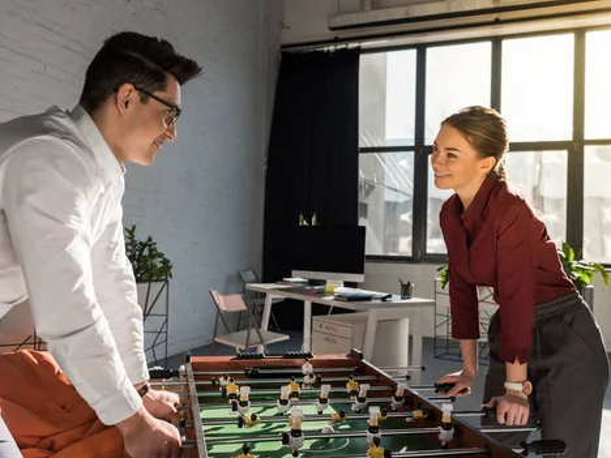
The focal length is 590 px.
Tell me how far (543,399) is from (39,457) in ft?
6.28

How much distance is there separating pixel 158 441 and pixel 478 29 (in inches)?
246

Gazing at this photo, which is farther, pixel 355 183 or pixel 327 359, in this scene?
pixel 355 183

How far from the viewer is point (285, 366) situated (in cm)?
207

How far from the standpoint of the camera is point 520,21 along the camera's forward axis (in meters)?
6.18

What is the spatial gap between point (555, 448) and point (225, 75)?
564 cm

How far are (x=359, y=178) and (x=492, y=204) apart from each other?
17.8 ft

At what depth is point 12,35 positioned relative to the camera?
145 inches

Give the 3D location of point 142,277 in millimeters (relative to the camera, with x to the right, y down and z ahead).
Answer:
(-1190, 353, 4253)

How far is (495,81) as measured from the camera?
6544 mm

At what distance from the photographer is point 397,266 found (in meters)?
6.79

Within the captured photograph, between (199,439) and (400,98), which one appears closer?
(199,439)

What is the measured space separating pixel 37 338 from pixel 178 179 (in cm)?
236

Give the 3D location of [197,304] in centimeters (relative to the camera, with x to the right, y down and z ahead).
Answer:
(-107, 75, 580)

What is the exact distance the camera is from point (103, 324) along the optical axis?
42.7 inches

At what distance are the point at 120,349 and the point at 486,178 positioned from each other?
1146 millimetres

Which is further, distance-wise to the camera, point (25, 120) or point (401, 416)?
point (401, 416)

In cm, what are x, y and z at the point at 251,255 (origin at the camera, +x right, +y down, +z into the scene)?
(-64, 31, 690)

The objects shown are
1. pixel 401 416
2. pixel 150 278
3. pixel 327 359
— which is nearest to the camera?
pixel 401 416

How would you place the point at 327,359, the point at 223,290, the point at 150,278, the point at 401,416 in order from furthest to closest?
the point at 223,290 > the point at 150,278 > the point at 327,359 > the point at 401,416

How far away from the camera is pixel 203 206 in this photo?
232 inches

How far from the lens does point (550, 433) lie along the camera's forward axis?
1625 millimetres

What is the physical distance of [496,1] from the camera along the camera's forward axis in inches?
241
